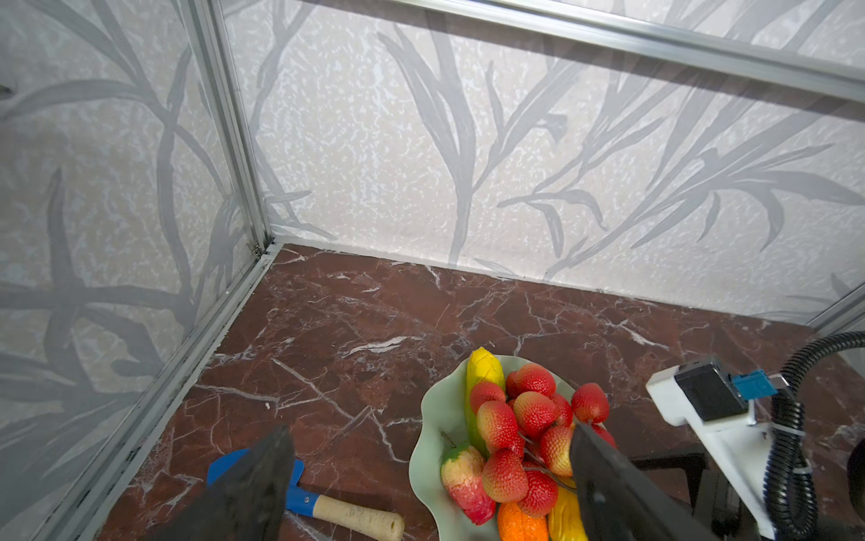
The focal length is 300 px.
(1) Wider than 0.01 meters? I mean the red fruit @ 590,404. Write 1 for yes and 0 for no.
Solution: 1
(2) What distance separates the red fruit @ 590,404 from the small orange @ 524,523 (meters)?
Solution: 0.123 meters
